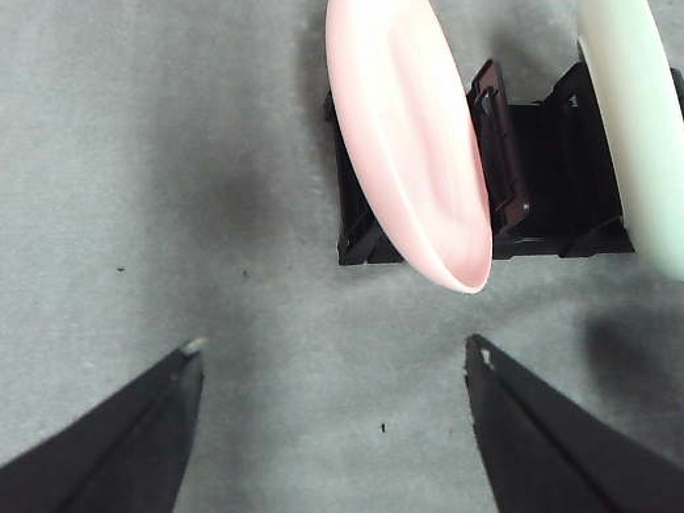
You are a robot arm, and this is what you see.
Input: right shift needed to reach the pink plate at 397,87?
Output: Yes.
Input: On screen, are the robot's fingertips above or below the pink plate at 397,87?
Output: In the photo, the robot's fingertips are below the pink plate at 397,87.
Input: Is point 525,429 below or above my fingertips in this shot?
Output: In the shot, point 525,429 is below the fingertips.
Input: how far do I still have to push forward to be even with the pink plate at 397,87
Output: Close to 25.4 centimeters.
